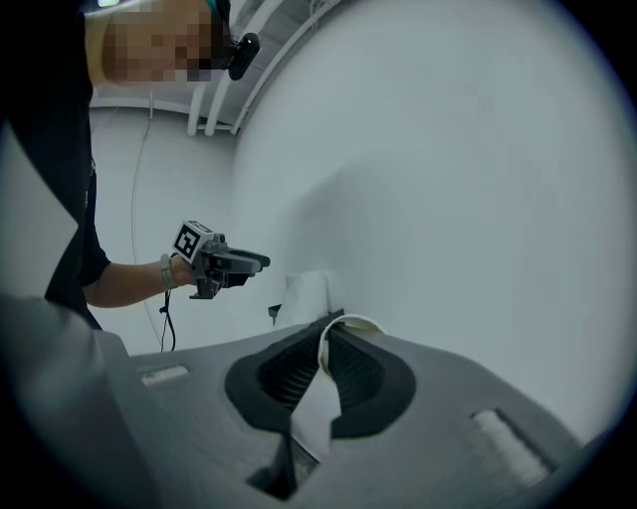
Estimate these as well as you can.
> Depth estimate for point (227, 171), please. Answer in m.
1.258 meters
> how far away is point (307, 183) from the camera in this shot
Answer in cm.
41.9 centimeters
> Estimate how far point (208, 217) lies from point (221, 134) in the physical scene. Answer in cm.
100.9 centimeters
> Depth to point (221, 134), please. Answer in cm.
122.4 centimeters
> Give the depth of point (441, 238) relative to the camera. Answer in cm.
18.6 centimeters
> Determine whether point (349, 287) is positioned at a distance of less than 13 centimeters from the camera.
No
